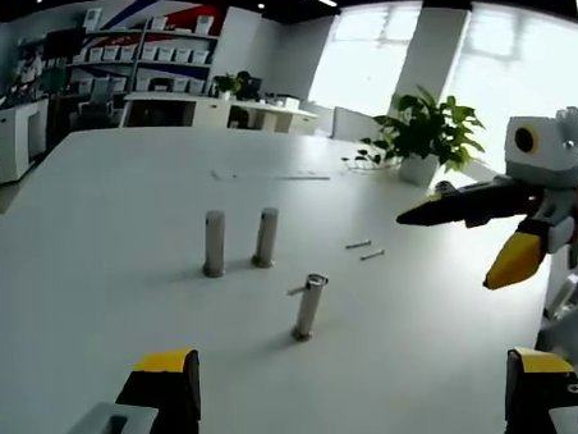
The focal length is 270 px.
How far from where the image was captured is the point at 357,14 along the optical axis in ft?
10.713

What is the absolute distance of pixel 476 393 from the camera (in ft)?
0.535

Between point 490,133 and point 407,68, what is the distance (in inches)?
49.17

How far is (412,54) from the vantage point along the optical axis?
96.97 inches

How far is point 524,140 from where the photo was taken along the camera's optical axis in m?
0.160

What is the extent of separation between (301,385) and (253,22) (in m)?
5.874

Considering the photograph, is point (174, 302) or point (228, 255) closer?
point (174, 302)

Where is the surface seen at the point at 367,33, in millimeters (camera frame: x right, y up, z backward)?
(963, 2674, -3142)

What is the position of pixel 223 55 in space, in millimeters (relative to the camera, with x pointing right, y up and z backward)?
(-1424, 3068, -4460)

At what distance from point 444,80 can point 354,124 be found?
1.406 metres

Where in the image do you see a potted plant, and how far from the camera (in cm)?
(431, 133), 79.9 cm

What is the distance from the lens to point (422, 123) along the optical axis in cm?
81.3

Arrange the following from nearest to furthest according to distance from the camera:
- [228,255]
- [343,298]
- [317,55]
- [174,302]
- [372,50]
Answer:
1. [174,302]
2. [343,298]
3. [228,255]
4. [372,50]
5. [317,55]

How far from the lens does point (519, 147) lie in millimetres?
167

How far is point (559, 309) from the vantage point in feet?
2.393

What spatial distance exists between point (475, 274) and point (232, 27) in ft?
18.455

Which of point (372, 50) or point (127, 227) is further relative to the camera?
point (372, 50)

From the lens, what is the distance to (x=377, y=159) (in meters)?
0.776
